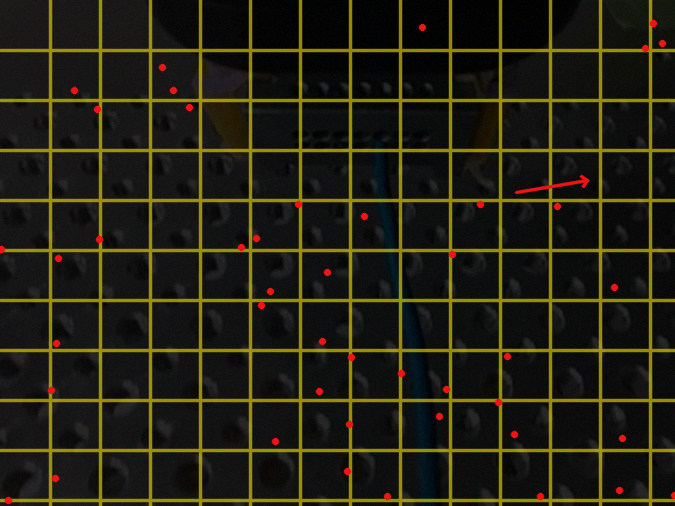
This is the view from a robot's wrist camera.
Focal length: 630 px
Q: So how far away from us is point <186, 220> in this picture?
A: about 202 mm
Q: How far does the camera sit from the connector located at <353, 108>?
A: about 102 mm
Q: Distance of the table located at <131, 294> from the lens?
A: about 187 mm
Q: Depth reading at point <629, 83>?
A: about 247 mm
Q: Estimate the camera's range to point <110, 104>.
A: about 229 mm
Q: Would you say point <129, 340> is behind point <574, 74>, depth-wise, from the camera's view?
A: nope
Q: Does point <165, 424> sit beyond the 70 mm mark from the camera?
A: yep
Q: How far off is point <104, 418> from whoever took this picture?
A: about 166 mm
